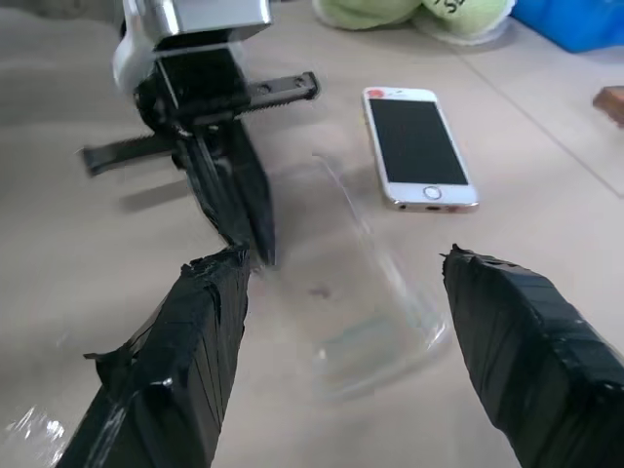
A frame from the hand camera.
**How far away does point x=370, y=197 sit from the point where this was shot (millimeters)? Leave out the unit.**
229

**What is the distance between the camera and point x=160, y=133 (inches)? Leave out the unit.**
7.4

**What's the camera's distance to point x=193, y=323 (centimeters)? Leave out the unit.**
6.5

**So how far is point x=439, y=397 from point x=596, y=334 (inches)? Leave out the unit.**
4.3

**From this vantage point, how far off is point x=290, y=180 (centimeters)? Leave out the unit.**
22.9

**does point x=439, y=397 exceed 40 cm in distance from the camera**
no

